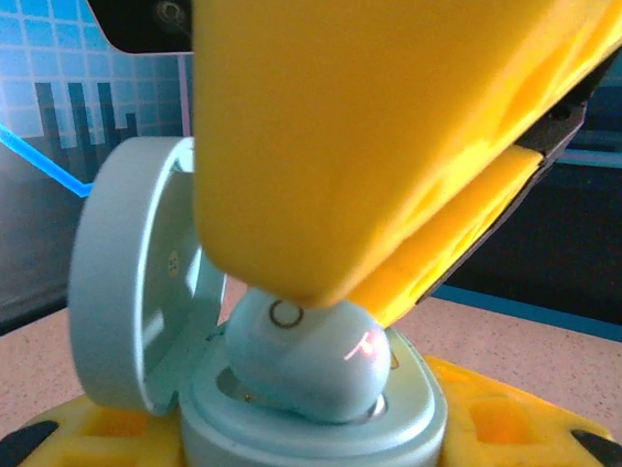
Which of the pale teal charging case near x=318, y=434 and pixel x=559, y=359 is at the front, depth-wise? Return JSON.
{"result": "pale teal charging case near x=318, y=434"}
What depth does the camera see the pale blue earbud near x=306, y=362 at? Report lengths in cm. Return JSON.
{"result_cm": 4.9}
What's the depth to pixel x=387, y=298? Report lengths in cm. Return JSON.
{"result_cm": 6.7}
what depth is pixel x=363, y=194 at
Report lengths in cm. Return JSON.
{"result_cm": 3.5}
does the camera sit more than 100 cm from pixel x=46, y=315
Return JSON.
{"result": false}
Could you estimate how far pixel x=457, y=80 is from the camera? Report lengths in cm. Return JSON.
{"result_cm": 3.1}
